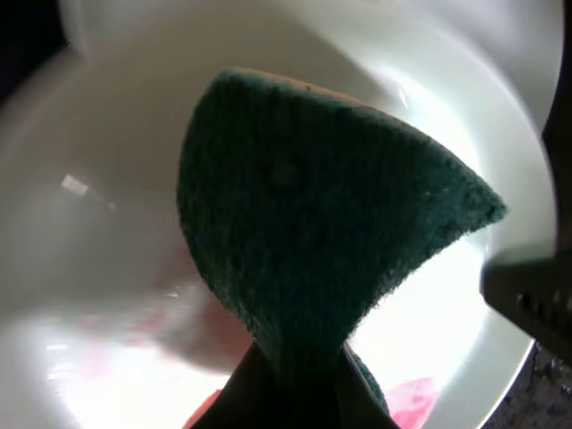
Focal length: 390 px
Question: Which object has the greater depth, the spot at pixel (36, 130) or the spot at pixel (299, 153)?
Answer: the spot at pixel (36, 130)

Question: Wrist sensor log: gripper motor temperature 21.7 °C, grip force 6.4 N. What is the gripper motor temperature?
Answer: The gripper motor temperature is 21.7 °C.

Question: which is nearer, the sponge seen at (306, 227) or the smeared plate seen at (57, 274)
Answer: the sponge

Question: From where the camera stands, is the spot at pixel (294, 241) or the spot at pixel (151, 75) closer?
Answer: the spot at pixel (294, 241)

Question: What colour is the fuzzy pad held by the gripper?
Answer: Dark green

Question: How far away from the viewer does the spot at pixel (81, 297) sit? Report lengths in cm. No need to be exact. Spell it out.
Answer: eleven centimetres

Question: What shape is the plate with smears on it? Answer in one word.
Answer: Round

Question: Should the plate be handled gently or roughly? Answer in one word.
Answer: Gently

